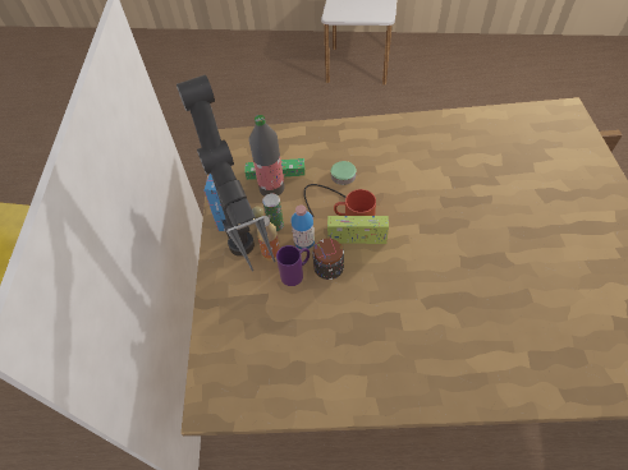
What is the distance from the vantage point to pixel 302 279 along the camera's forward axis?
142.8 centimetres

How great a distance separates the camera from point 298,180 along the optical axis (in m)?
1.656

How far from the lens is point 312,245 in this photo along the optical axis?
4.917 feet

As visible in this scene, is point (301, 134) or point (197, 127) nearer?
point (197, 127)

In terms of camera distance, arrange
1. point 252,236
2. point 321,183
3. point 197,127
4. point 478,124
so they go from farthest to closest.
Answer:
point 478,124
point 321,183
point 252,236
point 197,127

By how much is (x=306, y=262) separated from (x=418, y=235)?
14.18 inches

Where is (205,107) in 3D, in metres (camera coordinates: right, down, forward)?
(-0.236, -0.276, 1.023)

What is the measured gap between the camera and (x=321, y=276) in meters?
1.417

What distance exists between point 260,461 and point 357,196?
3.839 ft

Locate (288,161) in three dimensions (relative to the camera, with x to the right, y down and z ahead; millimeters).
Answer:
(-90, -255, 1656)

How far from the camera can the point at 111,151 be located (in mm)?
1277

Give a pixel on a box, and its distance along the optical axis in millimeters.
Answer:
(358, 229), 1434 millimeters

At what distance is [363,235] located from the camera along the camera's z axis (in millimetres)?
1460

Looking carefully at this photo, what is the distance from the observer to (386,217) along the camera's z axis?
1.437 m

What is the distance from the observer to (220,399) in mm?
1238

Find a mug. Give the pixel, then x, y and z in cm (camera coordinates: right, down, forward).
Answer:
(293, 271), at (-5.9, 10.1, 135.4)

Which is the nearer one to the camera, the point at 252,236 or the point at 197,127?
the point at 197,127

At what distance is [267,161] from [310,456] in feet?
3.984

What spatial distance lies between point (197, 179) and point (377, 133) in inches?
55.63

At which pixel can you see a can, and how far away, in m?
(274, 210), 1.443 m
